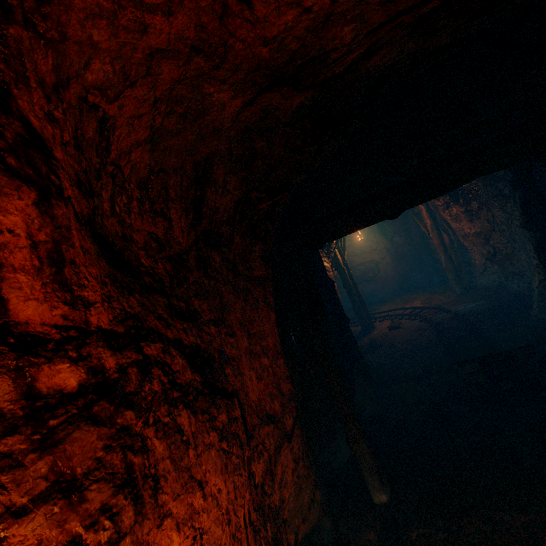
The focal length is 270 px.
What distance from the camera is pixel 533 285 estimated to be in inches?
263

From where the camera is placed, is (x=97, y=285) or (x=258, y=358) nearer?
(x=97, y=285)

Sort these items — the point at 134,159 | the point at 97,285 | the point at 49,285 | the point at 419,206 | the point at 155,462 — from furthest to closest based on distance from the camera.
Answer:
the point at 419,206 → the point at 134,159 → the point at 155,462 → the point at 97,285 → the point at 49,285

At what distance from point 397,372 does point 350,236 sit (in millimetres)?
9946

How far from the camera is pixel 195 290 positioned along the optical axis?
2.29 m

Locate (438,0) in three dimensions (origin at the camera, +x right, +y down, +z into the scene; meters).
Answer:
(0.84, -1.39, 1.40)

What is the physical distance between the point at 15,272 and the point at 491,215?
10077mm

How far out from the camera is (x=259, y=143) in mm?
2113

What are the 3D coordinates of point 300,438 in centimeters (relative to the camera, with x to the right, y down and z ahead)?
(34, 204, 335)

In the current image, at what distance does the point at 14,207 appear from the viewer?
2.67ft

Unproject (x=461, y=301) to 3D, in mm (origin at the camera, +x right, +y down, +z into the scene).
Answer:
(7268, 1099, 10500)

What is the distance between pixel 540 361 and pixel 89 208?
24.9 feet

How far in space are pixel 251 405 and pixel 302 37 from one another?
9.15ft

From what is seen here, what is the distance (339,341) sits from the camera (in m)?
6.15

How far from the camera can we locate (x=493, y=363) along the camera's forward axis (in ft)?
15.4

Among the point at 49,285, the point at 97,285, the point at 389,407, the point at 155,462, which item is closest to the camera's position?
the point at 49,285

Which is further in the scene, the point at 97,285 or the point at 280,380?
the point at 280,380

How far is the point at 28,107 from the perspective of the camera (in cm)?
88

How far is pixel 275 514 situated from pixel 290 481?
0.42m

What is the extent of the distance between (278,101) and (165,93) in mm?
691

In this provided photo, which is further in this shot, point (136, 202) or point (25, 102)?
point (136, 202)

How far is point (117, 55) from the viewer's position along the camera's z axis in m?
1.05

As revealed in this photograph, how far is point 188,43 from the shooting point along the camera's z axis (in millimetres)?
1148
